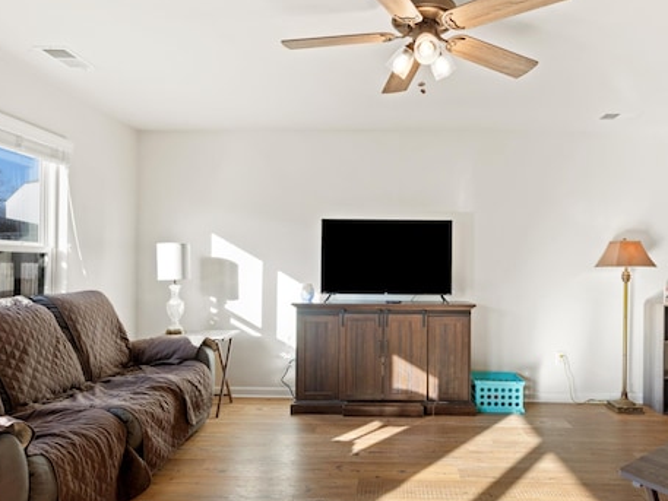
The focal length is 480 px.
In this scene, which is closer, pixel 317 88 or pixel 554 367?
pixel 317 88

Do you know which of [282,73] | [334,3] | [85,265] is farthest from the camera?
[85,265]

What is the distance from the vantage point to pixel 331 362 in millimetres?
3943

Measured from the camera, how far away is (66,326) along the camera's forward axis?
10.4 feet

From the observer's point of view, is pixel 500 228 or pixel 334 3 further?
pixel 500 228

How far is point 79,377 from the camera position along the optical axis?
3.04 m

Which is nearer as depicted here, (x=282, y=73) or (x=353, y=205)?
(x=282, y=73)

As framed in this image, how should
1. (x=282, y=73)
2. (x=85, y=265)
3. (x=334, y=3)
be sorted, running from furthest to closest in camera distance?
(x=85, y=265) → (x=282, y=73) → (x=334, y=3)

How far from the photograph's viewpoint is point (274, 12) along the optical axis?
240 cm

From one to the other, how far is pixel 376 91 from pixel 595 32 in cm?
145

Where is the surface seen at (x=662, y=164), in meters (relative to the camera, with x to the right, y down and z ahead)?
(3.02, -0.79, 4.14)

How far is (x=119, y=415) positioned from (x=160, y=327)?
2.23 metres

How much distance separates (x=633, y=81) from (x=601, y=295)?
1981 millimetres

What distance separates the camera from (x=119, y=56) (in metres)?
3.01

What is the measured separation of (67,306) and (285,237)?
1.84 metres

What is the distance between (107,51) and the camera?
2965mm

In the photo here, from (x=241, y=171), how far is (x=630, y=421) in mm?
3980

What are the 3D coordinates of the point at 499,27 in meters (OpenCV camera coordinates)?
(0.85, -1.15, 2.42)

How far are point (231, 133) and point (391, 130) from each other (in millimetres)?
1490

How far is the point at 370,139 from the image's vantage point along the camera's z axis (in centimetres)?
444

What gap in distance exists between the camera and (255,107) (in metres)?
3.85

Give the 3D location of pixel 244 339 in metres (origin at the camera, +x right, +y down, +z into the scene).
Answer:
(-0.82, 0.84, 4.51)

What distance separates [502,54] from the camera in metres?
2.23
